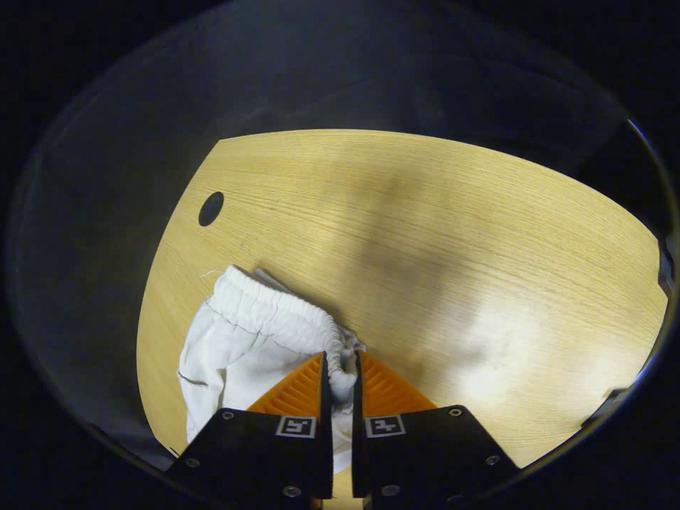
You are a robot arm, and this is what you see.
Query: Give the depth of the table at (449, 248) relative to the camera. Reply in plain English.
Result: The distance from the camera to the table at (449, 248) is 14.7 centimeters.
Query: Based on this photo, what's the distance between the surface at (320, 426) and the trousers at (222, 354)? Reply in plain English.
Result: In the real scene, the surface at (320, 426) and the trousers at (222, 354) are separated by 13.8 centimeters, point to point.
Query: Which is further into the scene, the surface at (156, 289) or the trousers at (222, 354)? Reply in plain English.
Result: Given the surface at (156, 289) and the trousers at (222, 354), the farther one from the lens is the surface at (156, 289).
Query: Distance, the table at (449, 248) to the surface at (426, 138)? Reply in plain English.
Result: Measured point to point, the table at (449, 248) and the surface at (426, 138) are 13.0 centimeters apart.
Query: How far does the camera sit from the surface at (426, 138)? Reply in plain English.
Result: Along the camera's viewing axis, the surface at (426, 138) is 18.4 centimeters out.
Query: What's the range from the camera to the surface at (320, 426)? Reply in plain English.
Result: In camera coordinates, the surface at (320, 426) has a depth of 6.1 centimeters.
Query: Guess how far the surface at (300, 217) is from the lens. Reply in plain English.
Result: The z-distance from the camera to the surface at (300, 217) is 20.5 centimeters.
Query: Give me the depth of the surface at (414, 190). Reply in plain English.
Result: Along the camera's viewing axis, the surface at (414, 190) is 17.1 centimeters out.
